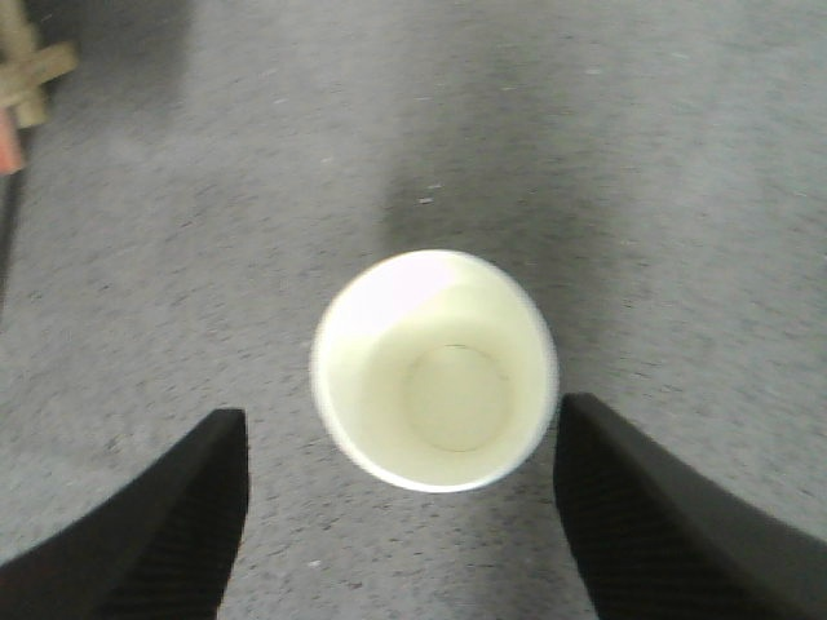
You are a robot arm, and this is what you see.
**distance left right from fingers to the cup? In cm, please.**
Should be 2.3 centimeters to the right.

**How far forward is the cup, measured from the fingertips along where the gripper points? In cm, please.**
21.3 centimeters or so.

